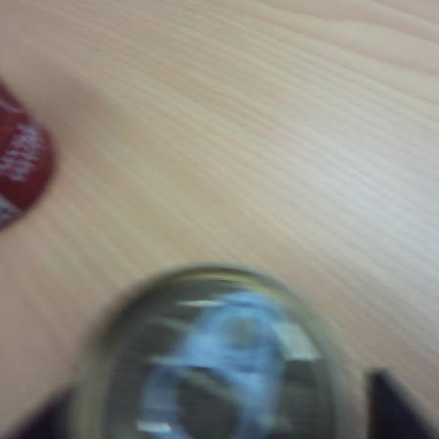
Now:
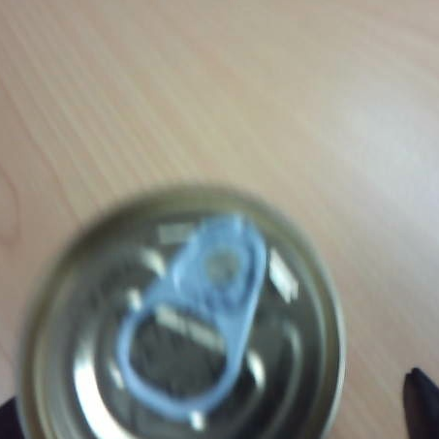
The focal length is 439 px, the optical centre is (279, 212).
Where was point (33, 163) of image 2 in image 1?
out of view
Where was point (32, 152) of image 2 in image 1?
out of view
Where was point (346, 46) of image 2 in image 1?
out of view
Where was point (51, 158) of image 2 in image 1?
out of view
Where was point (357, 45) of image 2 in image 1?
out of view
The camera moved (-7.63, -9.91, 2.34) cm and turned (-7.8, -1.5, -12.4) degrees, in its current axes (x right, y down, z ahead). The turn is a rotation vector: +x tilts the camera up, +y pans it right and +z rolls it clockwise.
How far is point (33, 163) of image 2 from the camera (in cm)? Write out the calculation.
In image 1: out of view, so can't triangulate
Estimated depth: about 18.2 cm
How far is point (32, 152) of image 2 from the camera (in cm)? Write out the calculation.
In image 1: out of view, so can't triangulate
Estimated depth: about 18.4 cm
